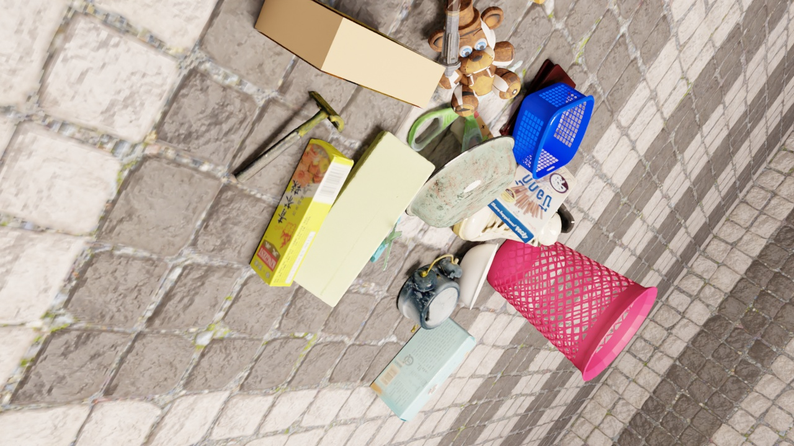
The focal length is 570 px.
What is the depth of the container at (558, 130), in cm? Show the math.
Edge pixels: (573, 87), (532, 178)
Real size ≈ 13.3 cm
Apparent size = √((573 - 532)² + (178 - 87)²) = 100 px
Distance from the camera = focal length × real size / apparent size = 570 × 13.3 / 100 = 75.8 cm
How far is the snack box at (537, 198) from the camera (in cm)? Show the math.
Edge pixels: (566, 168), (516, 235)
Real size ≈ 11.8 cm
Apparent size = √((566 - 516)² + (235 - 168)²) = 84 px
Distance from the camera = focal length × real size / apparent size = 570 × 11.8 / 84 = 80.1 cm
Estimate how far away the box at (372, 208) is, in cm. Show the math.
Edge pixels: (408, 146), (307, 290)
Real size ≈ 18.9 cm
Apparent size = √((408 - 307)² + (290 - 146)²) = 176 px
Distance from the camera = focal length × real size / apparent size = 570 × 18.9 / 176 = 61.2 cm
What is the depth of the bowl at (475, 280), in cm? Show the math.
Edge pixels: (490, 243), (465, 307)
Real size ≈ 10.6 cm
Apparent size = √((490 - 465)² + (307 - 243)²) = 69 px
Distance from the camera = focal length × real size / apparent size = 570 × 10.6 / 69 = 87.6 cm
